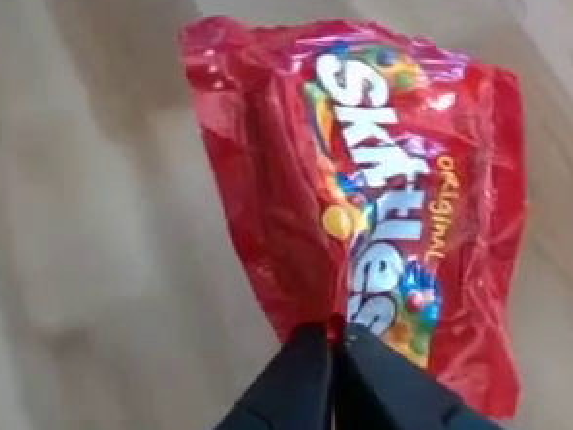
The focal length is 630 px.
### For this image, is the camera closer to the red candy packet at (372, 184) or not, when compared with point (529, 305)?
Yes

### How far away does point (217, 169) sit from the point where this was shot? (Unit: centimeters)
It's about 11.3 centimeters away.

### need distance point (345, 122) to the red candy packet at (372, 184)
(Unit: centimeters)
They're about 1.3 centimeters apart.

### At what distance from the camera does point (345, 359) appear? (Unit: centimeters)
It's 9.0 centimeters away.

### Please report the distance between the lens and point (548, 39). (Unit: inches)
It's roughly 7.4 inches from the lens.

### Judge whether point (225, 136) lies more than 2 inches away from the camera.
Yes

